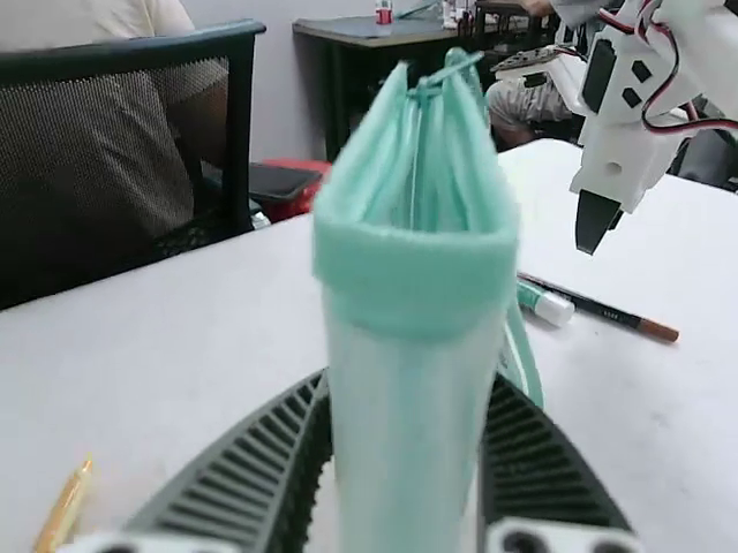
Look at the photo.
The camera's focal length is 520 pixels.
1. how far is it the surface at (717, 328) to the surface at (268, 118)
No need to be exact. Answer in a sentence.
Measured in 3D, the distance from the surface at (717, 328) to the surface at (268, 118) is 2283 mm.
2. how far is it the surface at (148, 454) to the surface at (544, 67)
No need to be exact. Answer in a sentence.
Measured in 3D, the distance from the surface at (148, 454) to the surface at (544, 67) is 359 mm.
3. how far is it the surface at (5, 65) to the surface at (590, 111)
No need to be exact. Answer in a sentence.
Measured in 3D, the distance from the surface at (5, 65) to the surface at (590, 111) is 468 mm.
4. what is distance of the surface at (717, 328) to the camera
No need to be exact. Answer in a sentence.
The surface at (717, 328) lies at roughly 371 mm from the camera.
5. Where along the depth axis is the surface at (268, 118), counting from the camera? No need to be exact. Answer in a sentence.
The camera is separated from the surface at (268, 118) by 2397 mm.
